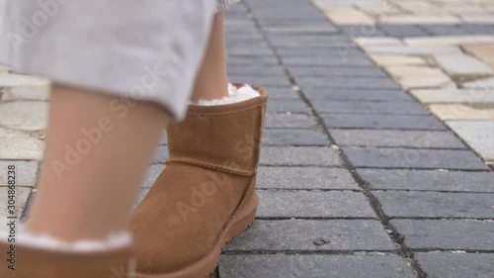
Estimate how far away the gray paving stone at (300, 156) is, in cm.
258.2
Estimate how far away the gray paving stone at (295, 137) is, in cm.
280.7
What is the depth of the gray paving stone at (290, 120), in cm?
303.1
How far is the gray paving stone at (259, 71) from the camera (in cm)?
387.1
